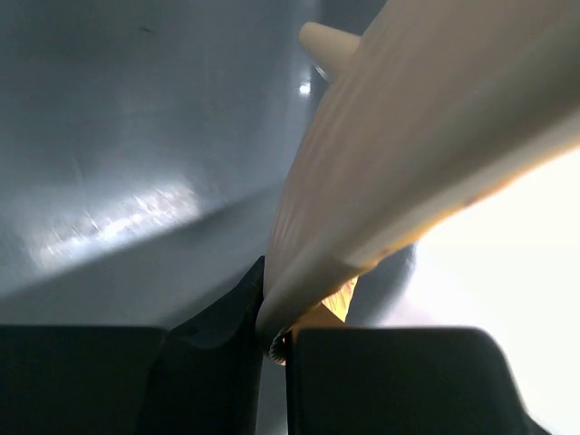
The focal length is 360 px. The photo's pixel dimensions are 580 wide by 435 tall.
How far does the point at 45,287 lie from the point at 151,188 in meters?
0.09

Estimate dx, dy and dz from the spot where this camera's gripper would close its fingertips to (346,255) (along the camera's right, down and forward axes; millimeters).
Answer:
(18, -10, -77)

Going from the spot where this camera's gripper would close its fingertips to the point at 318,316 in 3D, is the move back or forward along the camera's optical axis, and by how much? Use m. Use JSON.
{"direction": "back", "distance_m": 0.065}

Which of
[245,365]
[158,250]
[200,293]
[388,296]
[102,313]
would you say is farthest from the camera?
[388,296]

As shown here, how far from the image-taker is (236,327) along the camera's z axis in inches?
2.98

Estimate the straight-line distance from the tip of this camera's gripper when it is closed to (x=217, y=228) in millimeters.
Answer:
171

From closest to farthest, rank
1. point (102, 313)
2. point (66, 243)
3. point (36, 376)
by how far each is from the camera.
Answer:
point (36, 376) < point (66, 243) < point (102, 313)

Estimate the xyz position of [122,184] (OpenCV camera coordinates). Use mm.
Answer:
(-106, -23, 225)

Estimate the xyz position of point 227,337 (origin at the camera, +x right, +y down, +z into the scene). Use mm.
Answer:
(-12, 22, 68)

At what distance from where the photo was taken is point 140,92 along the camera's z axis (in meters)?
0.22

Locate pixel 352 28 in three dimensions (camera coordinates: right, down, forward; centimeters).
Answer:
(5.4, -16.5, 30.3)

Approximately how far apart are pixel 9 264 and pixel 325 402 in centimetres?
21.5

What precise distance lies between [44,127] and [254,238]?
20.9 cm

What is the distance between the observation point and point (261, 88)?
30.1 cm

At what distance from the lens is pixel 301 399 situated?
31 mm

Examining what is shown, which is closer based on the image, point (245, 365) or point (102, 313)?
point (245, 365)

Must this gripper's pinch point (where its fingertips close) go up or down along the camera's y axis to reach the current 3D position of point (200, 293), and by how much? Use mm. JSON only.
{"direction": "down", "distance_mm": 48}

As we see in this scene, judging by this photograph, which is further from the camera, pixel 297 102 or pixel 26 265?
pixel 297 102

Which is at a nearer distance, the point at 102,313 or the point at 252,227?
the point at 102,313

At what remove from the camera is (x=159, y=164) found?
24.2cm

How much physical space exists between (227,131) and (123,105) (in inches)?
3.59

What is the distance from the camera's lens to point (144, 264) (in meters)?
0.26

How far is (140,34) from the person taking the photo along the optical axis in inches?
8.00

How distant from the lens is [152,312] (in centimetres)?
27.7

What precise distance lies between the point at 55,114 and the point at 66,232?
0.07 metres

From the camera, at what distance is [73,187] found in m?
0.20
